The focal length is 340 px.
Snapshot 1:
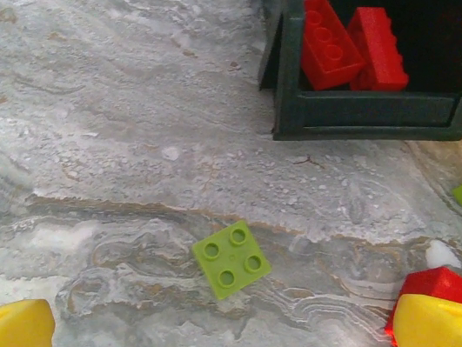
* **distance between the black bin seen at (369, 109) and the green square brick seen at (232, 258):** 11.6 centimetres.
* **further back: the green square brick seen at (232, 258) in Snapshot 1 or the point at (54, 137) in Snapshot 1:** The point at (54, 137) in Snapshot 1.
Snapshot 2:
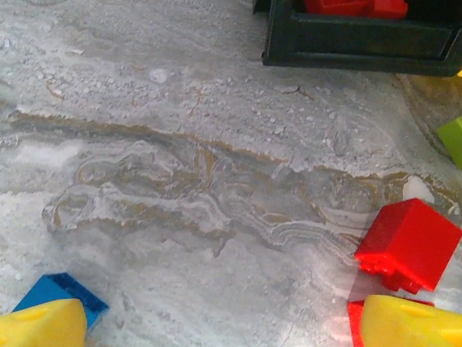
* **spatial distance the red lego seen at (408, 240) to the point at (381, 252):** 1.5 centimetres.
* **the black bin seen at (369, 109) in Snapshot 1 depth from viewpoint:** 20.2 centimetres.
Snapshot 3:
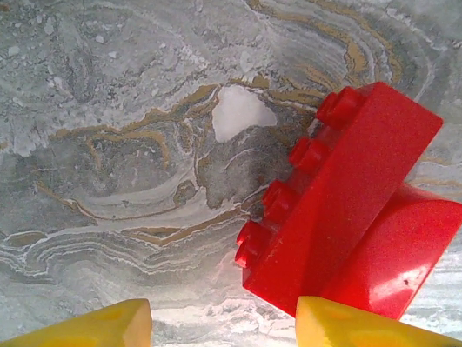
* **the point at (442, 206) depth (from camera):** 9.3 centimetres.
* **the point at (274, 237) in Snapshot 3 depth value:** 9.6 centimetres.
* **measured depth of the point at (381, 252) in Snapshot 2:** 18.0 centimetres.
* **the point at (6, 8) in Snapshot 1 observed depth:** 25.3 centimetres.
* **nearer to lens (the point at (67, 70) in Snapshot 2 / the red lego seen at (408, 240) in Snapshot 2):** The red lego seen at (408, 240) in Snapshot 2.
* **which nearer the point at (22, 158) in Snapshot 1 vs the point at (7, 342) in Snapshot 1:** The point at (7, 342) in Snapshot 1.
